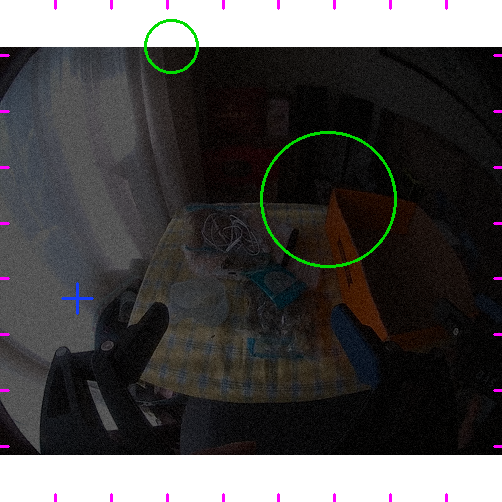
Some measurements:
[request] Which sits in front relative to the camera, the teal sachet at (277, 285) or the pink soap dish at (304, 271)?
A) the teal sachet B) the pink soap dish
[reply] A)
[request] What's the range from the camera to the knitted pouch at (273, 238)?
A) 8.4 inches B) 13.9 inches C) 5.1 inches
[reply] B)
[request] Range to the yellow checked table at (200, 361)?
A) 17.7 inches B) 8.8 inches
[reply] B)
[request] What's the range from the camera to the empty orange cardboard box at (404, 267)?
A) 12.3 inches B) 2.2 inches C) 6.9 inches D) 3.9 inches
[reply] A)
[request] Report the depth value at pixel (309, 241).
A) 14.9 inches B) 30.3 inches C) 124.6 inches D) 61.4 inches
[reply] A)
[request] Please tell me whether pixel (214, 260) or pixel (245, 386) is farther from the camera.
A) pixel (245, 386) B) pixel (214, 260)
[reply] B)
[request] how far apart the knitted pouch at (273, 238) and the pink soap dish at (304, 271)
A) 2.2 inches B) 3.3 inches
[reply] B)
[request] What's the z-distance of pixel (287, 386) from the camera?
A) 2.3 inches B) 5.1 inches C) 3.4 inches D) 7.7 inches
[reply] D)
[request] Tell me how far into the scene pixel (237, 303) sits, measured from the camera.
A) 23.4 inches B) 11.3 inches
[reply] B)
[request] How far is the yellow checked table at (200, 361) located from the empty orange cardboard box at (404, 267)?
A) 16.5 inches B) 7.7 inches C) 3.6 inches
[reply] A)
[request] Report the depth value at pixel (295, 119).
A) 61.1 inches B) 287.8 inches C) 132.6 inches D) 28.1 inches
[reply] D)
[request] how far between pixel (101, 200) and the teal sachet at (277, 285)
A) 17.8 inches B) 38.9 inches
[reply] A)
